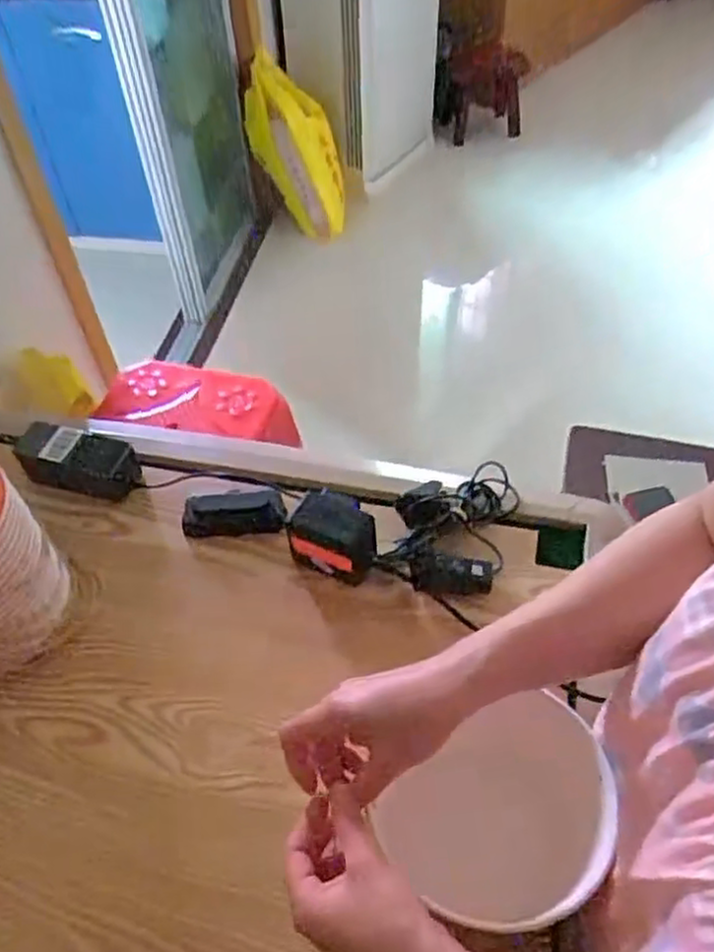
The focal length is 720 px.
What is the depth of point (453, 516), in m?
0.711
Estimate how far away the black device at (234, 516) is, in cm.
77.1
